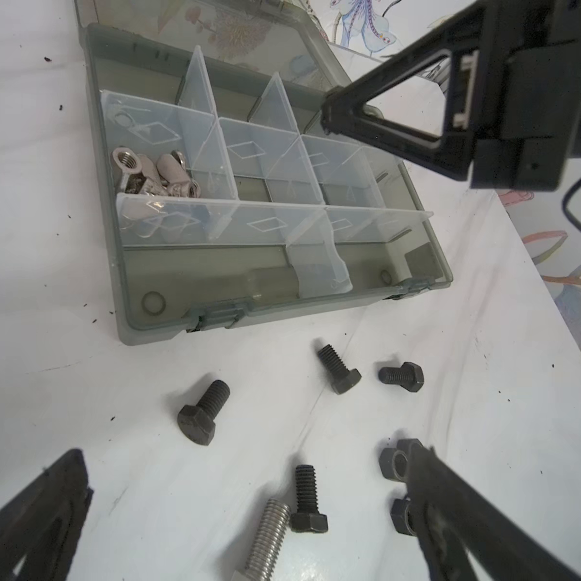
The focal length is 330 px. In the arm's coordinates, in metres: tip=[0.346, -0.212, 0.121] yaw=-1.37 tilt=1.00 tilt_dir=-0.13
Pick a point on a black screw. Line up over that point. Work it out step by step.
Black screw: at (196, 416)
Spot straight below the gripper: (154, 461)
Error right in the image ≈ 0.016 m
Error up in the image ≈ 0.021 m
Image right, in the arm's axes = (cos(yaw), sin(yaw)) = (cos(-1.37), sin(-1.37)) = (0.199, -0.980)
Image up, in the arm's axes = (-sin(yaw), cos(yaw)) = (0.980, 0.199)
Move = error right × image right + error up × image up = 0.016 × (0.199, -0.980) + 0.021 × (0.980, 0.199) = (0.024, -0.012) m
Goal = tip + move = (0.346, -0.212) + (0.024, -0.012) = (0.370, -0.224) m
Length of the move = √(0.024² + (-0.012)²) = 0.027 m
Already lined up (within 0.02 m)? 0.027 ≥ 0.02, so no
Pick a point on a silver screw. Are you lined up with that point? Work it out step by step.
Silver screw: at (274, 521)
Spot straight below the gripper: (154, 461)
Error right in the image ≈ 0.069 m
Error up in the image ≈ -0.030 m
Image right, in the arm's axes = (cos(yaw), sin(yaw)) = (cos(-1.37), sin(-1.37)) = (0.199, -0.980)
Image up, in the arm's axes = (-sin(yaw), cos(yaw)) = (0.980, 0.199)
Move = error right × image right + error up × image up = 0.069 × (0.199, -0.980) + (-0.030) × (0.980, 0.199) = (-0.016, -0.074) m
Goal = tip + move = (0.346, -0.212) + (-0.016, -0.074) = (0.330, -0.286) m
Length of the move = √((-0.016)² + (-0.074)²) = 0.076 m
Lined up (within 0.02 m)? 0.076 ≥ 0.02, so no
